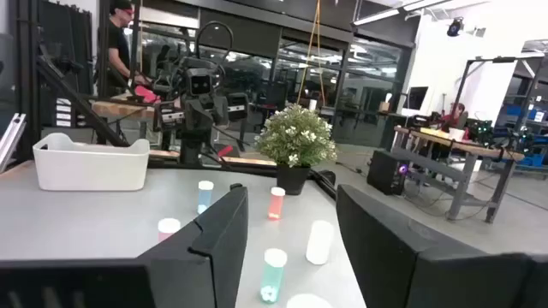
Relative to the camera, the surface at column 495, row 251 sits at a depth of 7.6 feet.
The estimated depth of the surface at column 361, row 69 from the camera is 16.1 feet.
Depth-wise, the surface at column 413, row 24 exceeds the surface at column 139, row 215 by 14.4 feet.
